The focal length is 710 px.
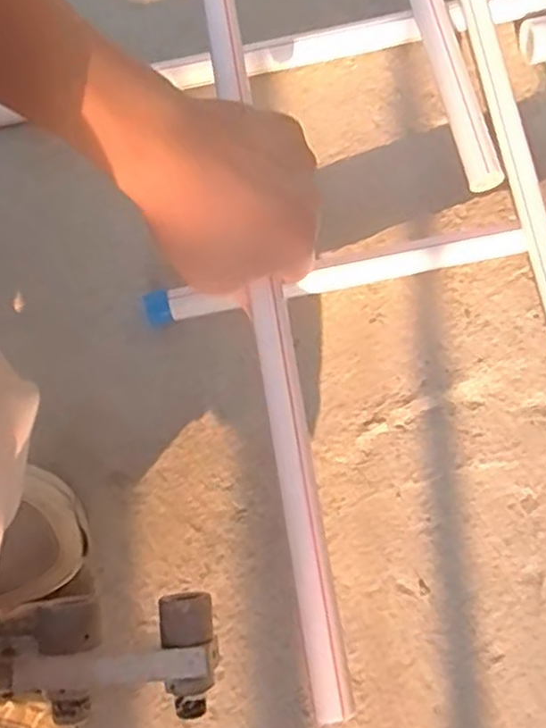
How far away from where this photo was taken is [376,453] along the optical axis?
561mm

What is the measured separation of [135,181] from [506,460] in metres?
0.366

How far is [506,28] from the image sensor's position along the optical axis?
61.2 centimetres

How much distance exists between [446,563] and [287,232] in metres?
0.307

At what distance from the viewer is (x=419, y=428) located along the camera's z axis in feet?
1.848

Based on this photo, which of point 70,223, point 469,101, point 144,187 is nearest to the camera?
point 144,187

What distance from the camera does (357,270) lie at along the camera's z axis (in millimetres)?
558

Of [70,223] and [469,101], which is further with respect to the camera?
[70,223]

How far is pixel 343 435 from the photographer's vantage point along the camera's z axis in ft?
1.853

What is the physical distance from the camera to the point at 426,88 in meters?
0.614

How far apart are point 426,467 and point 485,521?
0.059 metres

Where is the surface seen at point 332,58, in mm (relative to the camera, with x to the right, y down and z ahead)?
(52, -266, 609)

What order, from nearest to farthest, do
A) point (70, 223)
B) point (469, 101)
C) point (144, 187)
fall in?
point (144, 187) → point (469, 101) → point (70, 223)

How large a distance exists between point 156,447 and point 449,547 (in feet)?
0.783

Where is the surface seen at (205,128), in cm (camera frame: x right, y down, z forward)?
(-3.3, -11.7, 34.8)

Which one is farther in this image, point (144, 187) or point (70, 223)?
point (70, 223)

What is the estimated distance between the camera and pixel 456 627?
1.764 feet

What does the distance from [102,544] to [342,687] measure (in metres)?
0.263

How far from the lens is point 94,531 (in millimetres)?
551

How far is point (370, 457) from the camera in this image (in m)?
0.560

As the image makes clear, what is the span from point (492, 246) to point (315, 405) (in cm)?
18.5

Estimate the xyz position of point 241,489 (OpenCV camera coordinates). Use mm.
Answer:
(-25, 97, 556)
